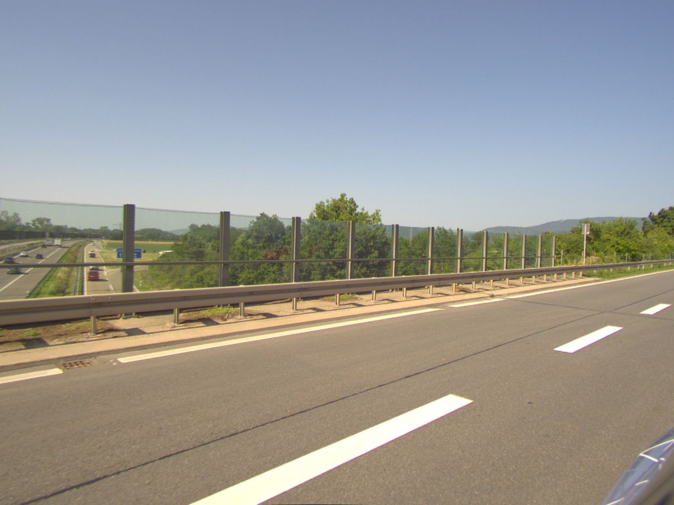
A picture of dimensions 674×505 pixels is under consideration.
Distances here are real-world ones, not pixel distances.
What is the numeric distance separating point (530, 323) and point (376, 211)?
31174mm

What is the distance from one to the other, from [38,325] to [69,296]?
619 millimetres

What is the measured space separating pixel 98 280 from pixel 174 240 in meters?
1.54

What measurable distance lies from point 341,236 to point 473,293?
22.5 meters

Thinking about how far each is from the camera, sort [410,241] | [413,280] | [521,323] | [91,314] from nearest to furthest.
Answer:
[91,314]
[521,323]
[413,280]
[410,241]

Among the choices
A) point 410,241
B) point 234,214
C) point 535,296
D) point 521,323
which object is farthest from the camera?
point 410,241

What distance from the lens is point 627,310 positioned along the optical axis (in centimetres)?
1064

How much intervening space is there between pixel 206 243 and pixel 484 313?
6.41 m

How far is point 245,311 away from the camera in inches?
325

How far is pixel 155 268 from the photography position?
26.2ft

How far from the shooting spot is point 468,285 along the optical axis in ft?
49.6

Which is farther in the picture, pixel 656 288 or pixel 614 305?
pixel 656 288

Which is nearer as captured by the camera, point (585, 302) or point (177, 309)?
point (177, 309)

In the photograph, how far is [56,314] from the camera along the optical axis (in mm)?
5633

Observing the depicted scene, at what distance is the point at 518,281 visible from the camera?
17791 mm

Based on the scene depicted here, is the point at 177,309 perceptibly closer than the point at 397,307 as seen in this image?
Yes

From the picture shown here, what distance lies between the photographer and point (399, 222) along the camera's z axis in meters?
13.2

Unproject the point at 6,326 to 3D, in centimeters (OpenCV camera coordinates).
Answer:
(-513, 111, 627)

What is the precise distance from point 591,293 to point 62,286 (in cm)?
1547

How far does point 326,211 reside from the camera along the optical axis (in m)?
36.6

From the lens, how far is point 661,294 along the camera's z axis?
14864 mm

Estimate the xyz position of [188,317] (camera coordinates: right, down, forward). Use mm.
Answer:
(-2723, 1146, 7557)

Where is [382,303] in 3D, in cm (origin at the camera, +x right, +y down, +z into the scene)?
(113, 123, 1059)
